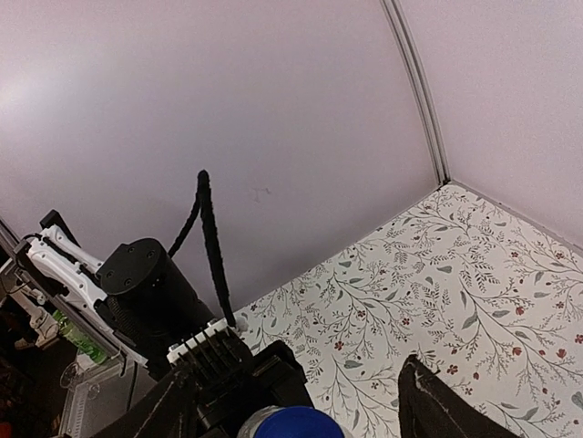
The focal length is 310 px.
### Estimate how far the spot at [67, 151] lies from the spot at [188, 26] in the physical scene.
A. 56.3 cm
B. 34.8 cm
B

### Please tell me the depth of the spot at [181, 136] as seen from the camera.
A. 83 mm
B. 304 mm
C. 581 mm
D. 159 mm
C

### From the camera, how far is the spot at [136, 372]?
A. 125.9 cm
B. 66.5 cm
B

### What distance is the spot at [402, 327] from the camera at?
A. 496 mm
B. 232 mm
A

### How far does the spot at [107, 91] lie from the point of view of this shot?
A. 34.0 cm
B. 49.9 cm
B

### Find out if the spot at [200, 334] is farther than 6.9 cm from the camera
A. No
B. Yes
B

